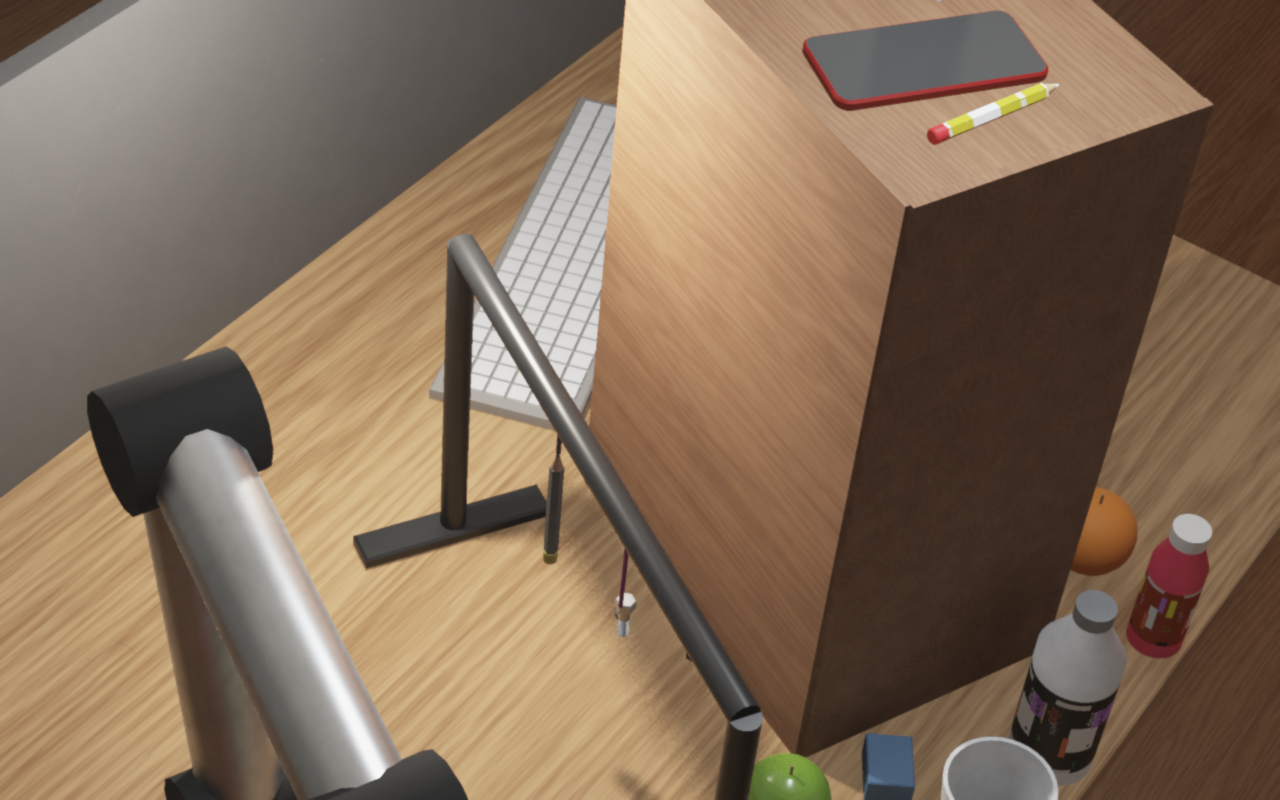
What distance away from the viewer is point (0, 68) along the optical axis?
5.613 ft

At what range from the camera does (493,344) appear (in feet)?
6.811

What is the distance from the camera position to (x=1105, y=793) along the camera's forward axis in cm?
293.7

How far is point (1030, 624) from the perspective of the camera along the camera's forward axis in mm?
1858

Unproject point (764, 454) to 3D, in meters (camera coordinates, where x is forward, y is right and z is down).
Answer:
(1.688, 0.088, 0.038)

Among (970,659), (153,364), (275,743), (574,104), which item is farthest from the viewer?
(574,104)

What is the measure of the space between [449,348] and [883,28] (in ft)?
1.438

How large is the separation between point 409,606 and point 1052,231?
634 millimetres

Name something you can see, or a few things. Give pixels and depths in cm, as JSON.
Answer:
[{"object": "bolt", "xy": [625, 613], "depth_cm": 160.7}, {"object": "pencil", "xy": [553, 511], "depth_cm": 167.7}]

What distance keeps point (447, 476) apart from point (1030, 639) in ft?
1.558

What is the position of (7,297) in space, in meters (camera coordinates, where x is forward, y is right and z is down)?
(1.815, -0.480, -0.078)

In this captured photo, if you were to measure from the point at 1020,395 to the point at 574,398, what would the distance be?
1.699ft

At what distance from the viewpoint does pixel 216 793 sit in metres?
1.563

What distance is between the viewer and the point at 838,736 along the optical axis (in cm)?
181.2

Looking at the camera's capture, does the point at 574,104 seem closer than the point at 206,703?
No

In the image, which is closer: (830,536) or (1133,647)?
(830,536)

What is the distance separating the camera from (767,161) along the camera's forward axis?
155.1 centimetres

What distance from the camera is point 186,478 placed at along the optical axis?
1.387 metres
